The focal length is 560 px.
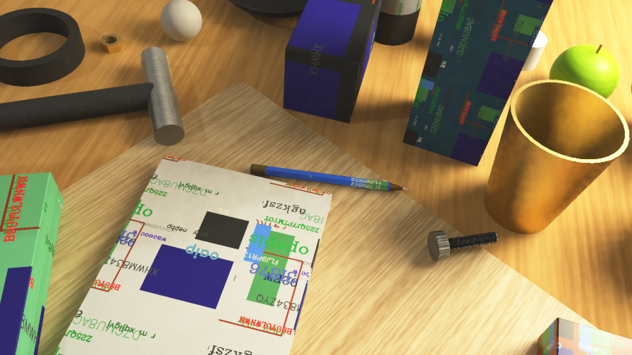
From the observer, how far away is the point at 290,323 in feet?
1.288

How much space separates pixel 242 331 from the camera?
386 millimetres

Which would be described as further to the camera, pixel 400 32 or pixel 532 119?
pixel 400 32

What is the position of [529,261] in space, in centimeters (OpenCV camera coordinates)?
(17.4, 6.9, 45.6)

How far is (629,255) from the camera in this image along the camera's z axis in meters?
0.468

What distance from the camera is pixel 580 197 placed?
504mm

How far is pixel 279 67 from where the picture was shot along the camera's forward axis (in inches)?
23.08

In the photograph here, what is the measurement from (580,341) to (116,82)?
1.517ft

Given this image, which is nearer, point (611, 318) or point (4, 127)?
point (611, 318)

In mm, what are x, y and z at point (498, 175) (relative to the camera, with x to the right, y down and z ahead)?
(146, -1, 448)

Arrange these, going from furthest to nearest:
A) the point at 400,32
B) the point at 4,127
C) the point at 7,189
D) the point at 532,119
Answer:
1. the point at 400,32
2. the point at 4,127
3. the point at 532,119
4. the point at 7,189

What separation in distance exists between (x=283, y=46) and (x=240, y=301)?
311mm

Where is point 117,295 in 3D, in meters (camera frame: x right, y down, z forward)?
(-0.141, 0.084, 0.397)

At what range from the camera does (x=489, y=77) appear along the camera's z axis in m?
0.444

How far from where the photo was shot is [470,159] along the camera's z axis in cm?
51.4

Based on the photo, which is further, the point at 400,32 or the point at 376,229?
the point at 400,32

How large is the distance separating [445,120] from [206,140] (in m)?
0.216

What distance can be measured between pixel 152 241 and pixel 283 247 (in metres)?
0.100

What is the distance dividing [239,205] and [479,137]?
21.6cm

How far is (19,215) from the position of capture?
405mm

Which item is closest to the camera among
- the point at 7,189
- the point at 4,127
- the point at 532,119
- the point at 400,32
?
the point at 7,189

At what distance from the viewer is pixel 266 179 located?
47.2 cm

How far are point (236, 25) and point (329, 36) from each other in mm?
163
